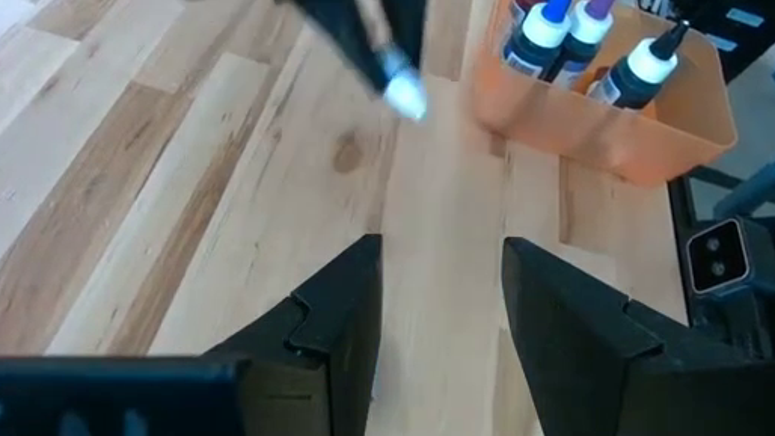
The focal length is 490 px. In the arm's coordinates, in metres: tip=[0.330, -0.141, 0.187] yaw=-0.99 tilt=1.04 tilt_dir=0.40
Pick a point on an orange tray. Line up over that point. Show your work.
Orange tray: pixel (644, 135)
Going straight down, the gripper lands at: (326, 426)
Error right in the image ≈ 0.192 m
Error up in the image ≈ 0.179 m
Image right, in the arm's axes = (cos(yaw), sin(yaw)) = (cos(-0.99), sin(-0.99)) = (0.549, -0.836)
Image up, in the arm's axes = (-sin(yaw), cos(yaw)) = (0.836, 0.549)
Move = error right × image right + error up × image up = 0.192 × (0.549, -0.836) + 0.179 × (0.836, 0.549) = (0.255, -0.062) m
Target = tip + move = (0.330, -0.141) + (0.255, -0.062) = (0.585, -0.203) m
Distance to move = √(0.255² + (-0.062)²) = 0.262 m
Lined up before moving (within 0.02 m)? 0.262 ≥ 0.02, so no
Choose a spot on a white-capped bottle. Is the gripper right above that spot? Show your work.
White-capped bottle: pixel (403, 92)
Going straight down, the gripper lands at: (326, 426)
Error right in the image ≈ 0.011 m
Error up in the image ≈ 0.141 m
Image right, in the arm's axes = (cos(yaw), sin(yaw)) = (cos(-0.99), sin(-0.99)) = (0.549, -0.836)
Image up, in the arm's axes = (-sin(yaw), cos(yaw)) = (0.836, 0.549)
Move = error right × image right + error up × image up = 0.011 × (0.549, -0.836) + 0.141 × (0.836, 0.549) = (0.124, 0.068) m
Target = tip + move = (0.330, -0.141) + (0.124, 0.068) = (0.454, -0.073) m
Distance to move = √(0.124² + 0.068²) = 0.141 m
Lined up (within 0.02 m)? 0.141 ≥ 0.02, so no
